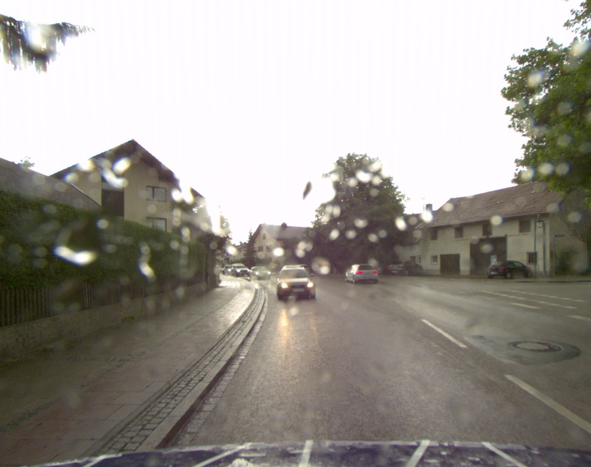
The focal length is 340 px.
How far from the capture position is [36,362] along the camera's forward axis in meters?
5.58

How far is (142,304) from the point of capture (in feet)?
32.2

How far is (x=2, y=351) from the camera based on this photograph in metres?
5.12

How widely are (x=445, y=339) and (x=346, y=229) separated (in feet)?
108

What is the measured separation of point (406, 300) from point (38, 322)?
12.3 meters

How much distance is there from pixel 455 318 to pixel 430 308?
2191 millimetres

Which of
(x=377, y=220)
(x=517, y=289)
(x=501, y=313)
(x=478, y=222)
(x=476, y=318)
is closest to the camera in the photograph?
(x=476, y=318)

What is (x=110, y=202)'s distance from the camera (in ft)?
103

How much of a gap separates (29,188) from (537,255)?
33.1 meters

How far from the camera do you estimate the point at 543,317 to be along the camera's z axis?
8.63 metres

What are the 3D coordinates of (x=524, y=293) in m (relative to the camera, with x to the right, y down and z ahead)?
(10.40, 2.70, 14.92)

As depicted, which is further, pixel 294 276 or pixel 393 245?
pixel 393 245

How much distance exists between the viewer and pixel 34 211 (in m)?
6.13

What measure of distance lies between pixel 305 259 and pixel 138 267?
45.0m

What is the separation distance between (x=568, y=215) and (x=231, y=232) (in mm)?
27871

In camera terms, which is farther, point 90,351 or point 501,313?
point 501,313

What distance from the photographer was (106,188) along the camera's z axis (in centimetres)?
3177

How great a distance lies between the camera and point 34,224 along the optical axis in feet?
19.8

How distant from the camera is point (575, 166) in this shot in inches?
359

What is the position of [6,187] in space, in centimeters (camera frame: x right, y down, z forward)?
(-751, -115, 951)

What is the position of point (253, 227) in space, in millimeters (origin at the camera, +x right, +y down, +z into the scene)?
(-9214, -1048, 77620)

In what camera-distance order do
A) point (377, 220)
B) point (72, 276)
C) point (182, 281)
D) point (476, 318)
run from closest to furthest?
point (72, 276) → point (476, 318) → point (182, 281) → point (377, 220)

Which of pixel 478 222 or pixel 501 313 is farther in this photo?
pixel 478 222
